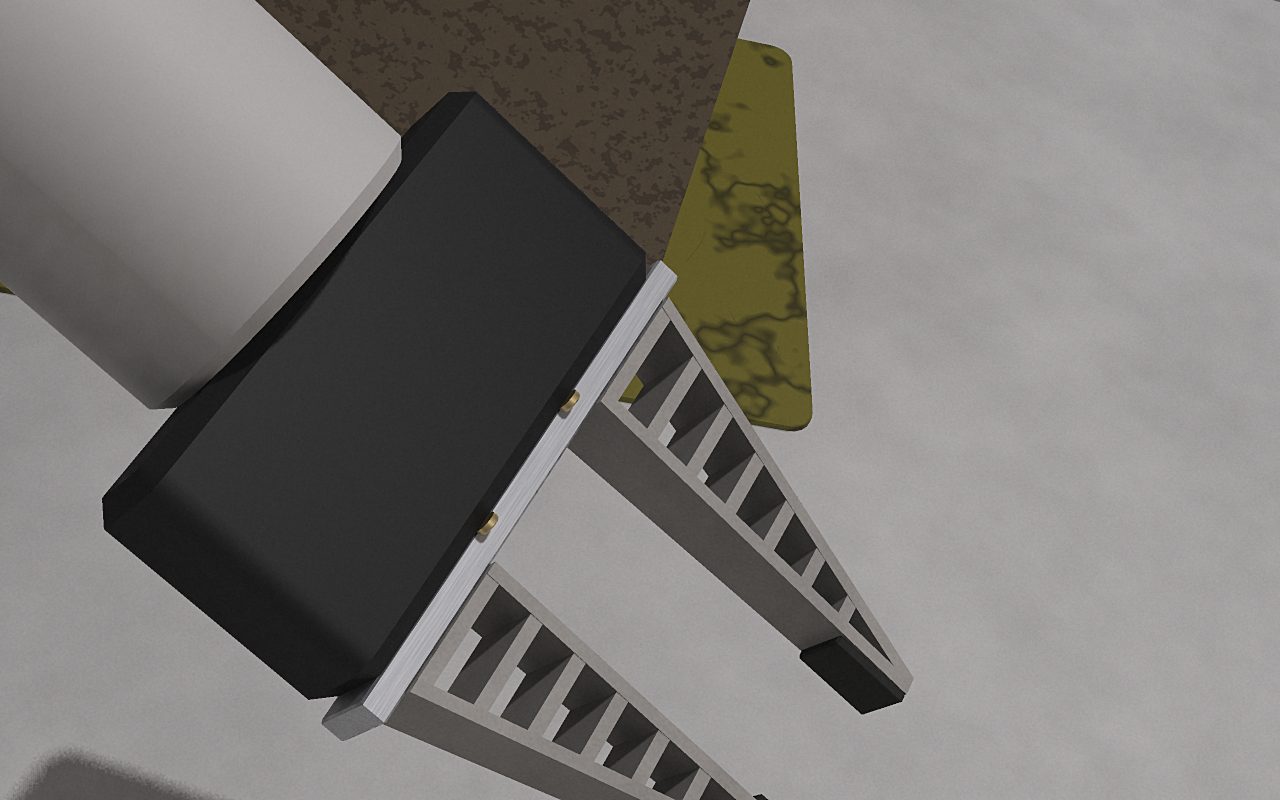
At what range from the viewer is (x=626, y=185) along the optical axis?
2.045 feet

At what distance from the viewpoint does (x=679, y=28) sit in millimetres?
581

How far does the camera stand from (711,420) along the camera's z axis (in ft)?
1.42

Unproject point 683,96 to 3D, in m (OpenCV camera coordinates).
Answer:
(0.013, -0.087, 0.598)

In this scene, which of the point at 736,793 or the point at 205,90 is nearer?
the point at 205,90

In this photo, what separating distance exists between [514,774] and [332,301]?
9.6 cm

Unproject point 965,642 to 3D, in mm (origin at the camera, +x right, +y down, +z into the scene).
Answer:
(100, 75, 638)

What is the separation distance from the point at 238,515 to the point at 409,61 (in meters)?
0.27

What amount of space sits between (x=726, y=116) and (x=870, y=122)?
62 millimetres

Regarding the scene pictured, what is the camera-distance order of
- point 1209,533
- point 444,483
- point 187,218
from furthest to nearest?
1. point 1209,533
2. point 444,483
3. point 187,218

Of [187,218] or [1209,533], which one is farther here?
[1209,533]

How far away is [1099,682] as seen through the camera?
640mm

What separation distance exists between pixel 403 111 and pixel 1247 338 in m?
0.34

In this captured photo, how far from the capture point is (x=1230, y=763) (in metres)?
0.63

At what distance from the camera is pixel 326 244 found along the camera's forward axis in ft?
1.19

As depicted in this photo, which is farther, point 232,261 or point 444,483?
point 444,483

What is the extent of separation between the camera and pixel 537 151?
42.4cm

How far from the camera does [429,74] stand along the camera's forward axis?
0.60m

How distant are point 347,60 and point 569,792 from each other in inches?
11.01

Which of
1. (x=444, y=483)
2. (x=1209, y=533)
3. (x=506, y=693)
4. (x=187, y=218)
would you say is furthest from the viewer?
(x=1209, y=533)

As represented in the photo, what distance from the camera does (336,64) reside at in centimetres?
60.5

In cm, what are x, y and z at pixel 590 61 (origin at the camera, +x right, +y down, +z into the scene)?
(-1.4, -9.7, 59.3)
